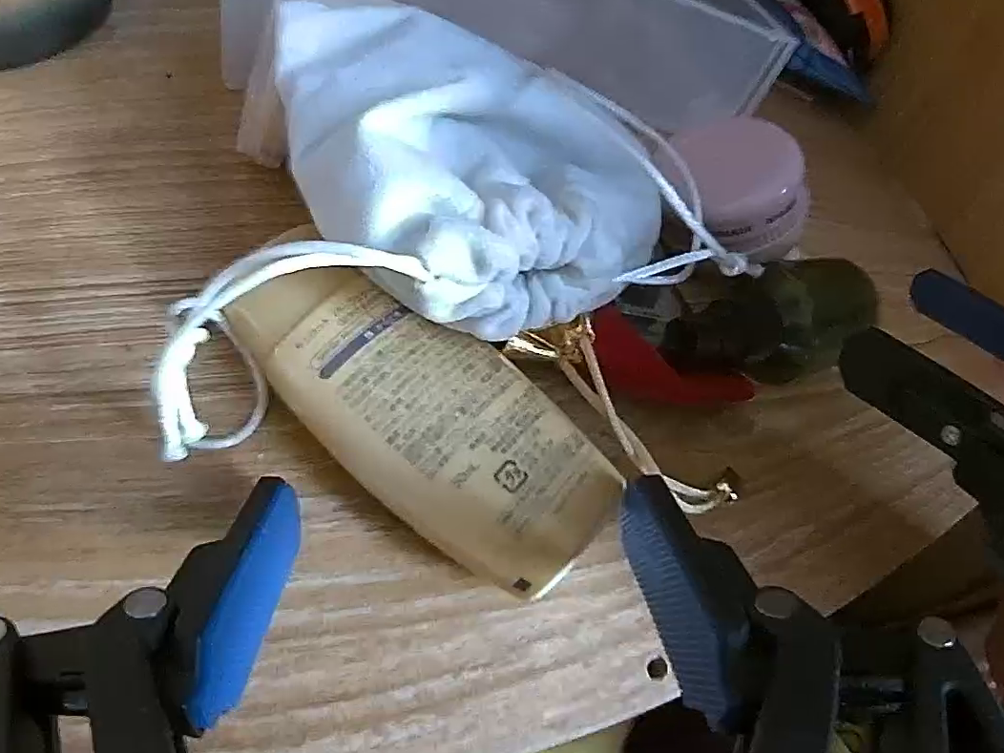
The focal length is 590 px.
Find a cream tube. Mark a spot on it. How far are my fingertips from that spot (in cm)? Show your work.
Where the fingertips would meet: at (461, 507), depth ≈ 13.1 cm
Cream tube: at (435, 425), depth ≈ 13.2 cm
Forward = object depth - fingertip depth = 13.2 - 13.1 = 0.1 cm
Right of the fingertips ≈ -0.6 cm
Down from the fingertips ≈ -1.9 cm
Total distance = √(forward² + right² + down²) = √(0.1² + (-0.6)² + (-1.9)²) = 2.0 cm
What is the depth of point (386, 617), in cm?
13.3
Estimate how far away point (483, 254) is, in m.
0.128
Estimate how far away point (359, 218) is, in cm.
12.8
